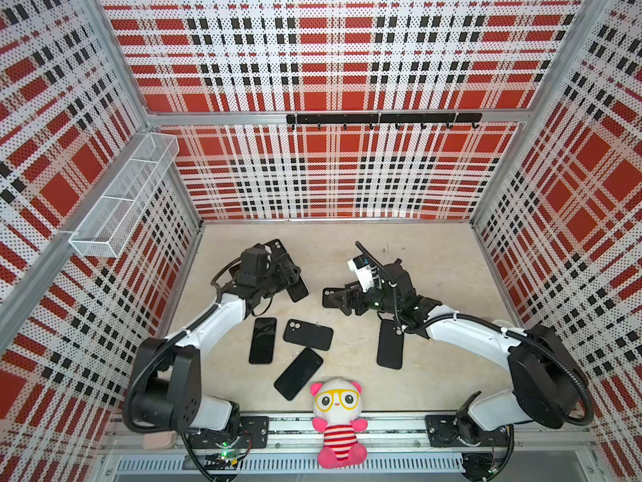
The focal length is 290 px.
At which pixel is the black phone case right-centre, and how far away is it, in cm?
(390, 350), 88.3 cm
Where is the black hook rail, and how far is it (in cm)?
(346, 119), 89.7 cm
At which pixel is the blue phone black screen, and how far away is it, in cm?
(291, 382), 82.7 cm
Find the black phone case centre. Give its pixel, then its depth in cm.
(307, 333), 92.0 cm
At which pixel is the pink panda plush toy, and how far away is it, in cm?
(338, 400), 72.6 cm
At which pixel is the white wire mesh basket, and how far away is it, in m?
(98, 235), 0.683 m
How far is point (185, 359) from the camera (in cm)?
43.3
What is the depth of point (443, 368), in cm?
85.7
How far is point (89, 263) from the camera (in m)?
0.71
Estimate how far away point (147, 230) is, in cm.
94.6
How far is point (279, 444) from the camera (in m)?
0.74
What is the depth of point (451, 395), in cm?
81.6
